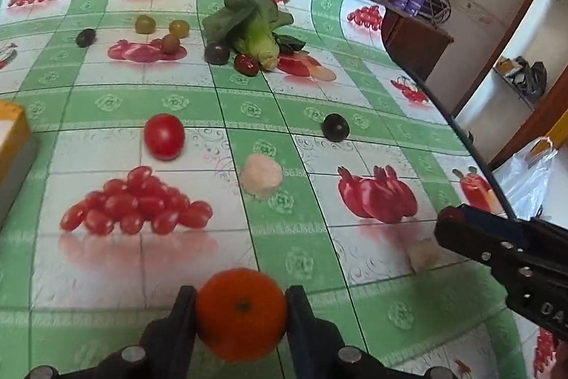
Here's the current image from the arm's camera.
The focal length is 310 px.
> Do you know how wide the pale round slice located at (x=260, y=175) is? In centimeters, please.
~2.8 cm
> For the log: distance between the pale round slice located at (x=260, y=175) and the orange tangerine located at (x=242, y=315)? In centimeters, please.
~12.1 cm
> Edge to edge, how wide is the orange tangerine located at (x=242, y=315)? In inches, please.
~1.2 in
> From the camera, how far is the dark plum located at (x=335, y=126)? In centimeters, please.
~26.3 cm
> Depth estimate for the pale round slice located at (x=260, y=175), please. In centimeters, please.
~20.3 cm
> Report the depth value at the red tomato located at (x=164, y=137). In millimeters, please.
~198 mm
